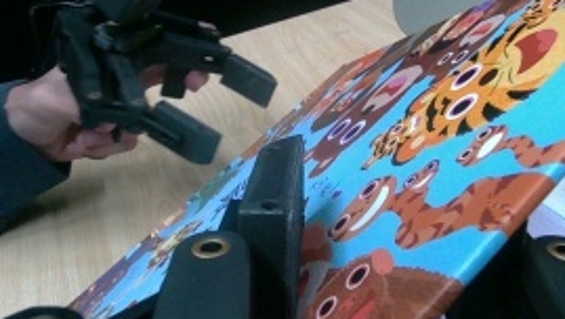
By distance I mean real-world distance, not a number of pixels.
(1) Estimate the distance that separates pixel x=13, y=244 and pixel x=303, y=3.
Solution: 0.699m
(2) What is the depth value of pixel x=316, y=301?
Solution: 0.085m
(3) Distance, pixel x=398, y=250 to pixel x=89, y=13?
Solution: 0.265m
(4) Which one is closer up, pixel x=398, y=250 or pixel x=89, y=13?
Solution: Pixel x=398, y=250
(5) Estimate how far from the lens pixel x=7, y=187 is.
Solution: 0.345m
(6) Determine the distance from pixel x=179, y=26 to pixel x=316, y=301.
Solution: 0.279m
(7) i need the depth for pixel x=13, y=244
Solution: 0.367m
